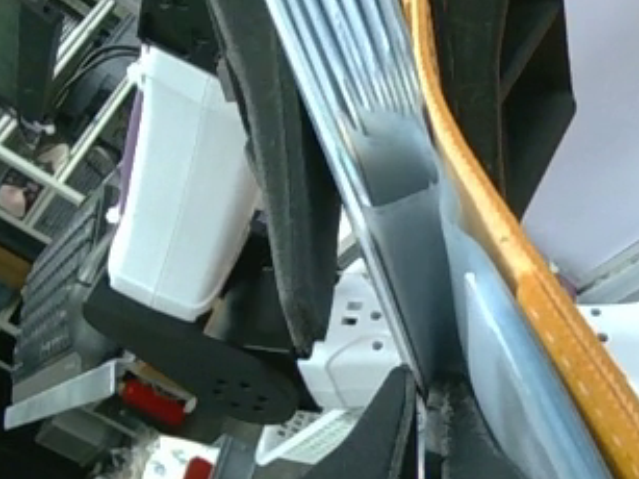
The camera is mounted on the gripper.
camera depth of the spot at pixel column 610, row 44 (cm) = 65.7
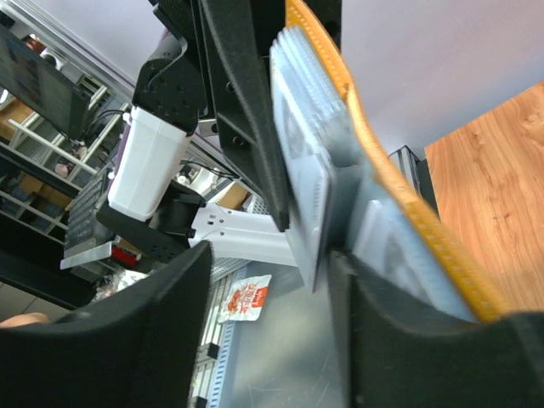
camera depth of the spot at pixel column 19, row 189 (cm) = 421.8
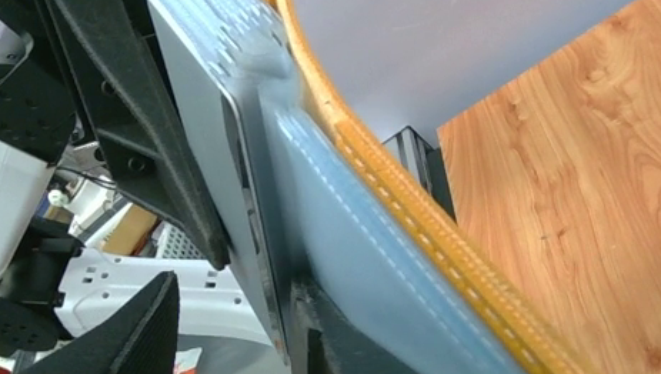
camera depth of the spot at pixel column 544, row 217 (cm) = 54.9
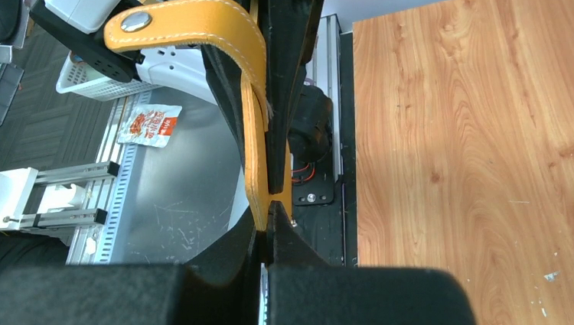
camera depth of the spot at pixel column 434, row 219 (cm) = 45.9
